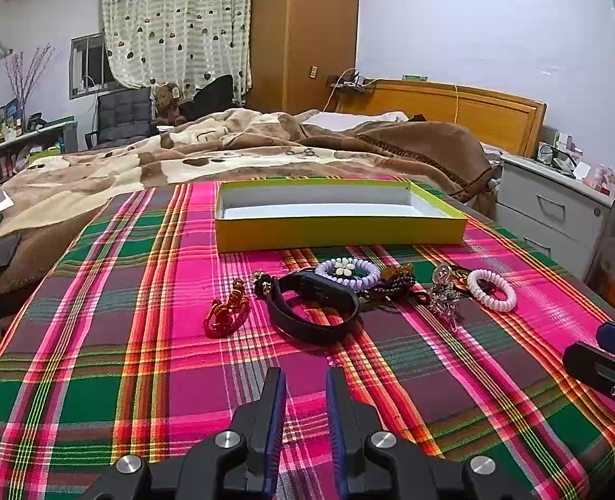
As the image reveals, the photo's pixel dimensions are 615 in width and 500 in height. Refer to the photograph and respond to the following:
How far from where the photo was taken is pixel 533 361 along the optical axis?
0.184m

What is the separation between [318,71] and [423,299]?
2.221 metres

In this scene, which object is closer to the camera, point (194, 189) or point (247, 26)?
point (194, 189)

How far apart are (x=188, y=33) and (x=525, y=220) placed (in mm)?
2733

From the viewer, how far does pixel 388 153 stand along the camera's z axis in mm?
1120

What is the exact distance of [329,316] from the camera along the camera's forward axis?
0.227 meters

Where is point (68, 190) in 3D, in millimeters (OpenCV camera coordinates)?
(-617, -177, 671)

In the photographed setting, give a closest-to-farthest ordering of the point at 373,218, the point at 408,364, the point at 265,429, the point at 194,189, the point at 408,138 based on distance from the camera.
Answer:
the point at 265,429 < the point at 408,364 < the point at 373,218 < the point at 194,189 < the point at 408,138

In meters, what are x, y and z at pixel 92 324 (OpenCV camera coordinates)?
(-0.160, 0.050, 0.199)

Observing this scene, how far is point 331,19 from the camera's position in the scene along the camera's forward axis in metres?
1.909

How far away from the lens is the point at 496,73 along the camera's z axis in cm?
122.9

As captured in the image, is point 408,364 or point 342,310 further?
point 342,310

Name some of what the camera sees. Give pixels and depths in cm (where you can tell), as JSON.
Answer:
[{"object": "black strap wristband", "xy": [312, 306], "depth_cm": 23.6}, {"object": "red beaded cord bracelet", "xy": [225, 311]}, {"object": "dark bead string", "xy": [394, 285]}, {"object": "white flower", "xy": [347, 272], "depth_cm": 26.4}]

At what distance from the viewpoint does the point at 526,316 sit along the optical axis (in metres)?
0.236

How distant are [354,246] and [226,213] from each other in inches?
6.87

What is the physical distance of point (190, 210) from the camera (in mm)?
418

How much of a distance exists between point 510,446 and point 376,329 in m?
0.120

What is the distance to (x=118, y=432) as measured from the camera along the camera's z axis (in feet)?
0.411
